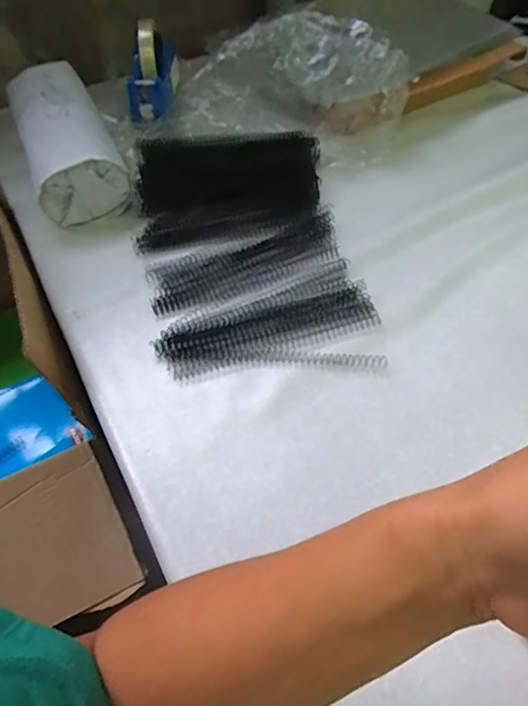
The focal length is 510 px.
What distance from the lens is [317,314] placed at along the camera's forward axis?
540mm

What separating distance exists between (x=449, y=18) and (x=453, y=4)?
23 millimetres

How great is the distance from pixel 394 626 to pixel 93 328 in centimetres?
43.9

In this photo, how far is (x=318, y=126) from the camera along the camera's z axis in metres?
0.703

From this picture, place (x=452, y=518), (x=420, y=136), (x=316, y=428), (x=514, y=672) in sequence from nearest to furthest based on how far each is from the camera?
(x=452, y=518), (x=514, y=672), (x=316, y=428), (x=420, y=136)

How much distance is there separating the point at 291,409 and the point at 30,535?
331 millimetres

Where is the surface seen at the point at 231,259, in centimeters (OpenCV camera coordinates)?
(-3.7, -10.8, 59.0)

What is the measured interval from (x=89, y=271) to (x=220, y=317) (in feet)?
0.557

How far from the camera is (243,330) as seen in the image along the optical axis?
527 millimetres

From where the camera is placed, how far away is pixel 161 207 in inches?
24.53

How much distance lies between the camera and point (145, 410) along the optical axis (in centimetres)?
47.7

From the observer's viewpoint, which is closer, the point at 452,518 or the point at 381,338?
the point at 452,518

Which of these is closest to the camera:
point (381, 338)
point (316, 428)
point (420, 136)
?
point (316, 428)

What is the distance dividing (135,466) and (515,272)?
18.37 inches

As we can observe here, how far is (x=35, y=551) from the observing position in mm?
554

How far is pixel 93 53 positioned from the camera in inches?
35.67

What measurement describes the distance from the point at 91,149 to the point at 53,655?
2.061 feet

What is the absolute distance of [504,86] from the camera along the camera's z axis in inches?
32.50

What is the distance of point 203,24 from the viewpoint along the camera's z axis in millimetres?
1085

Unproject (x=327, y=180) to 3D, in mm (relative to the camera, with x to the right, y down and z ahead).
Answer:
(82, -222, 661)

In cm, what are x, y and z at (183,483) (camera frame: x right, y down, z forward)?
(-6.9, 11.2, 43.1)

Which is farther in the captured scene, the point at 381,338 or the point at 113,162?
the point at 113,162

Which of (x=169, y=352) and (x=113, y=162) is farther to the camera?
(x=113, y=162)
